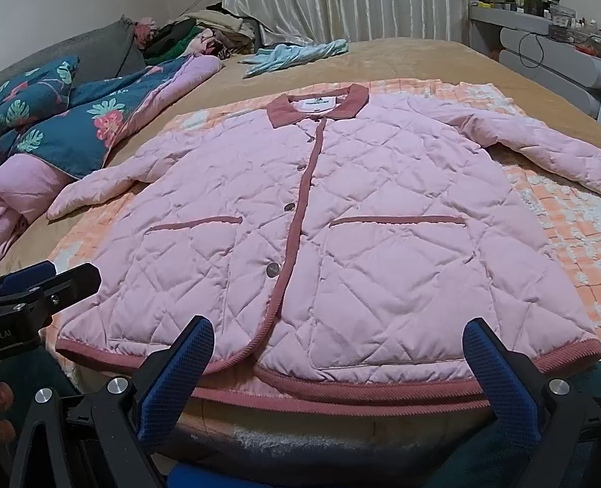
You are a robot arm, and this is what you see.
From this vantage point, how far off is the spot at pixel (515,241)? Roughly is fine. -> 23 cm
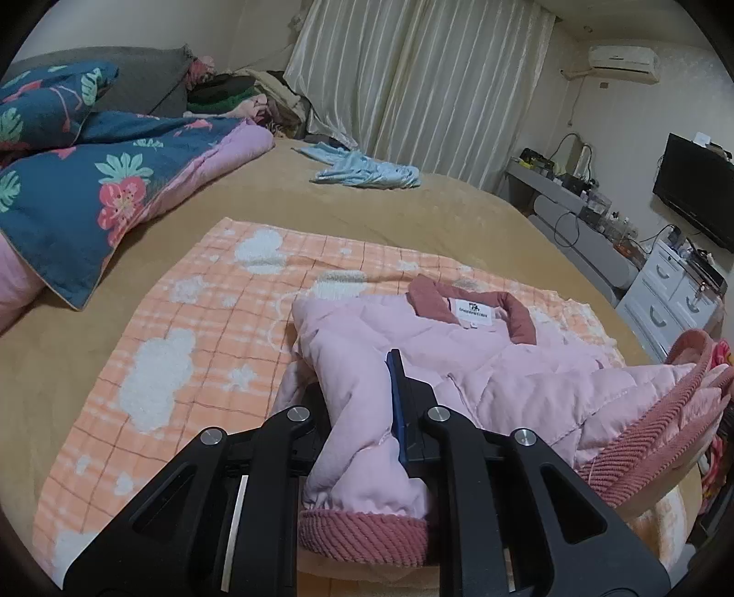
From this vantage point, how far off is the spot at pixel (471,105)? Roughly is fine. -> 206 cm
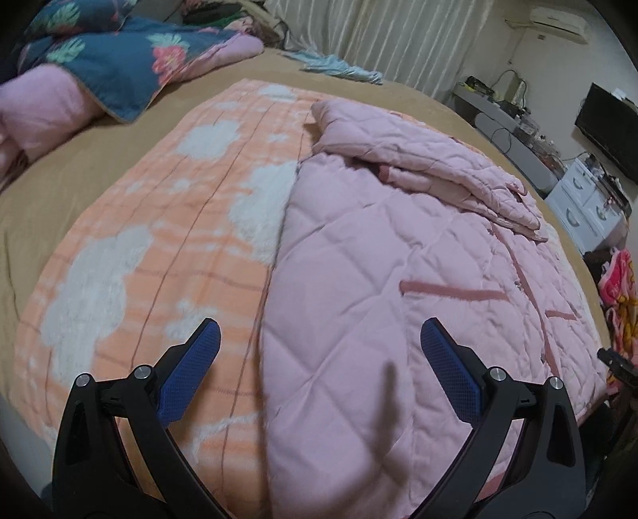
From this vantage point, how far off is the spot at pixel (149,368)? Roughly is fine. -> 6 cm
